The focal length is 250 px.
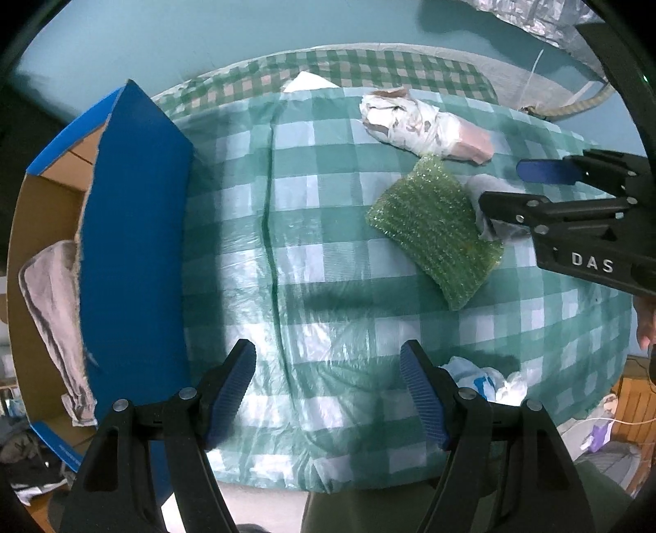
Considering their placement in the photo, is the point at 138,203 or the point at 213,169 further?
the point at 213,169

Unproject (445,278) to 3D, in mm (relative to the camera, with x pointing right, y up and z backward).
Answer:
(90, -2, -175)

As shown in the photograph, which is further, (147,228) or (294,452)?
(294,452)

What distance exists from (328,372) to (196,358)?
4.44 inches

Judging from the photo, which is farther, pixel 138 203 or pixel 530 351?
pixel 530 351

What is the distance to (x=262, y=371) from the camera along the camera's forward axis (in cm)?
18.3

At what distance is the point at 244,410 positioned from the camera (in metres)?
0.181

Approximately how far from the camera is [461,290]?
17.4 cm

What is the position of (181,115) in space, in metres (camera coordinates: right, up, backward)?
(-0.457, 0.505, -0.576)

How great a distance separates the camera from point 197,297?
19.0 centimetres

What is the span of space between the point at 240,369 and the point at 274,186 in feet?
0.493

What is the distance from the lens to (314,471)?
17.3 cm

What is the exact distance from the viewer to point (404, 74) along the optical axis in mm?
545

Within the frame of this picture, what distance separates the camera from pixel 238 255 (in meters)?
0.192

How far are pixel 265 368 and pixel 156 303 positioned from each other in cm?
9.8

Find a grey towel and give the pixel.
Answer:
(53, 312)

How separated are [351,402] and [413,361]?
4.08 inches

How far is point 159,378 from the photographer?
0.142 meters

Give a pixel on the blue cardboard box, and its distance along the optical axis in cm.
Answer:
(135, 246), 13.0 cm
